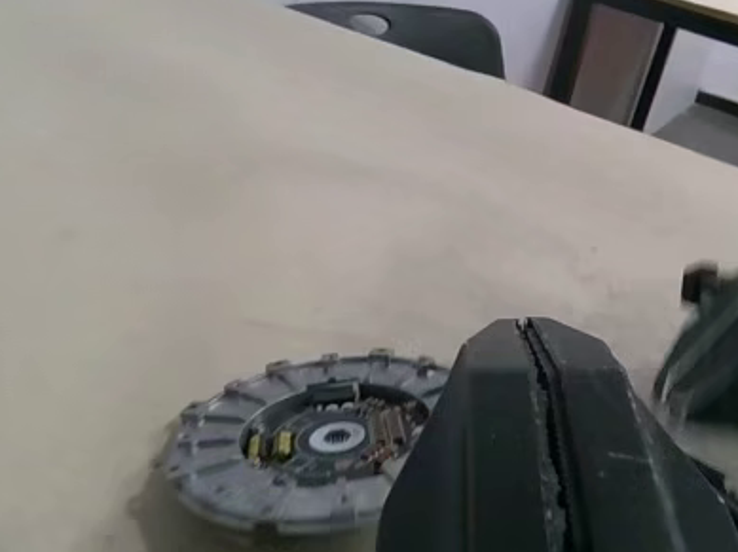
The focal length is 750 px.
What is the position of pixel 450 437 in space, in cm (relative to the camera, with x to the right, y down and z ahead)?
(0.8, 1.5, 7.0)

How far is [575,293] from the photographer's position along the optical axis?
32.1cm

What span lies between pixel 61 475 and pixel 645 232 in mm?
312

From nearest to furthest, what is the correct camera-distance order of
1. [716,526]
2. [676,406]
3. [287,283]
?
[716,526], [676,406], [287,283]

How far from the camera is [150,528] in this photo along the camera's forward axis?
0.18 m

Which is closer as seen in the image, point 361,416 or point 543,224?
point 361,416

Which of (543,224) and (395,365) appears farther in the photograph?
(543,224)

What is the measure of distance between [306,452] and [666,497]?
0.13m

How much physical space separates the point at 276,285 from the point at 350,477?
12.7 centimetres

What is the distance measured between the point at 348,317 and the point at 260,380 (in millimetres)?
74

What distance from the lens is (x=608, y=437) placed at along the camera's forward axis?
0.07 meters

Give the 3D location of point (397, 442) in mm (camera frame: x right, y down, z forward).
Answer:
(7, 42, 187)

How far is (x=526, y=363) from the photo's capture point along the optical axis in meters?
0.08

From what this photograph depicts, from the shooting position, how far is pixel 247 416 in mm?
192

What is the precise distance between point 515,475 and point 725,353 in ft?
0.37

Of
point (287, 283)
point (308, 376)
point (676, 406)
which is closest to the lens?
point (676, 406)

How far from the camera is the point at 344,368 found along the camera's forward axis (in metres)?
0.21

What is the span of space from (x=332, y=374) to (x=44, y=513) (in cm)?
7.7

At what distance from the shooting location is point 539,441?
6.5cm

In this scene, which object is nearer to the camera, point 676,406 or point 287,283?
point 676,406

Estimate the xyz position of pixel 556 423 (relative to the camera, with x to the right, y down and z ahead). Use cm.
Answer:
(1.7, 1.4, 6.7)

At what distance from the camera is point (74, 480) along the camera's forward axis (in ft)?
0.63

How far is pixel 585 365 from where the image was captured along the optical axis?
7.5cm
